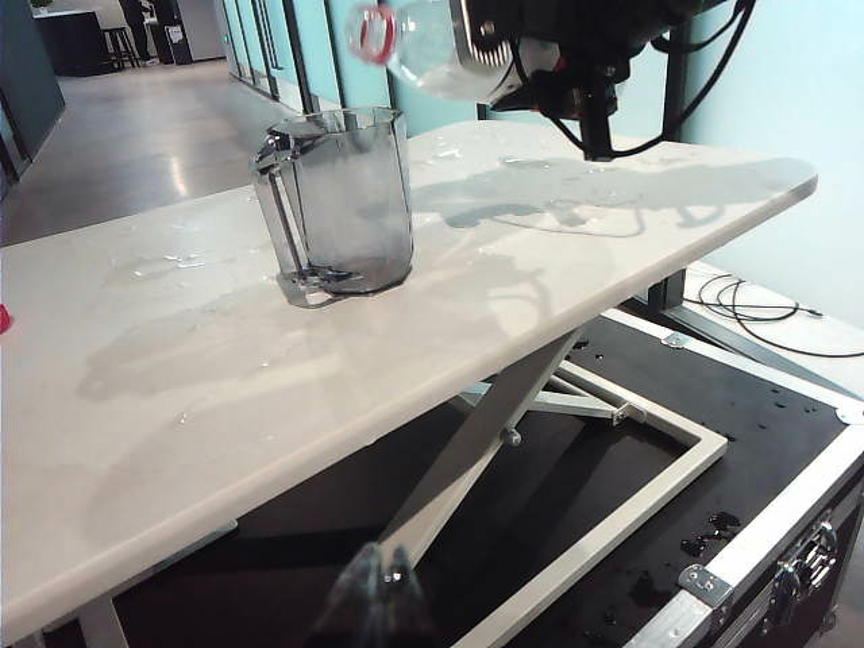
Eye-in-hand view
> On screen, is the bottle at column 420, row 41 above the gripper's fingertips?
Yes.
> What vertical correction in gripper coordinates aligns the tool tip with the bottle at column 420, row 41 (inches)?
Shift 2.0 inches up.
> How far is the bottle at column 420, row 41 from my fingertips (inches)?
About 13.6 inches from the bottle at column 420, row 41.
